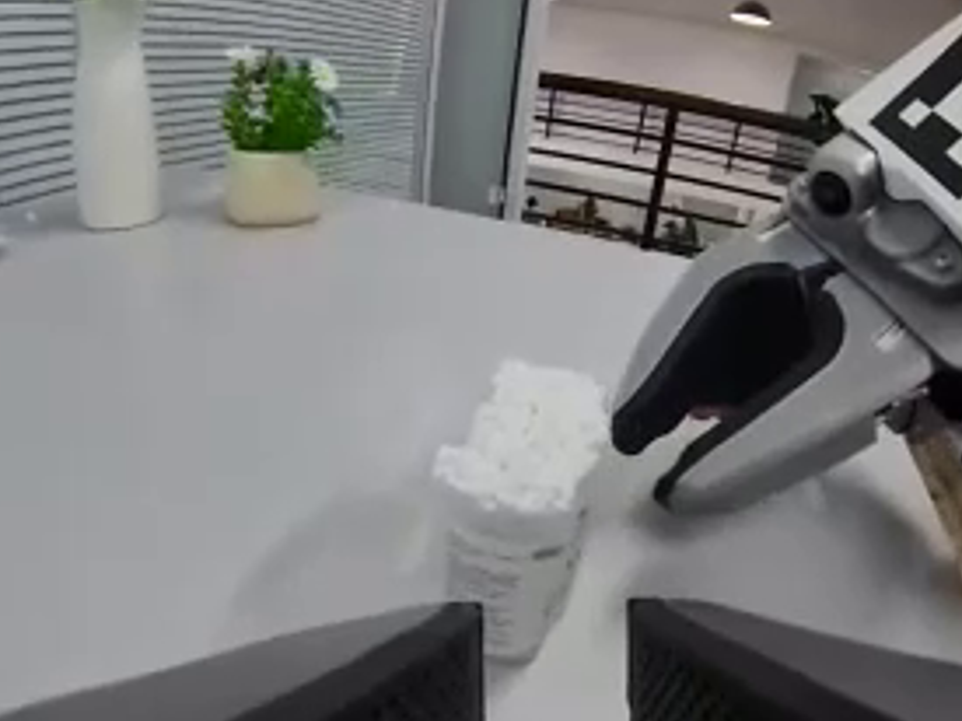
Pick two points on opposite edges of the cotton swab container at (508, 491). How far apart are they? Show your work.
Real size ~ 3.8 cm
Edges: (438, 491), (581, 526)
Apparent size = sqrt((581 - 438)**2 + (526 - 491)**2) = 147 px
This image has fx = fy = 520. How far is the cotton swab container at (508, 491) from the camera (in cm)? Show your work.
Distance from the camera = focal length * real size / apparent size = 520 * 3.8 / 147 = 13.4 cm
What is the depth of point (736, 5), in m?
3.950
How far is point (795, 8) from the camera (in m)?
3.891
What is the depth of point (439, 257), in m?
0.493
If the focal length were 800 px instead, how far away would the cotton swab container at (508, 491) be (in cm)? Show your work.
Distance from the camera = focal length * real size / apparent size = 800 * 3.8 / 147 = 20.7 cm
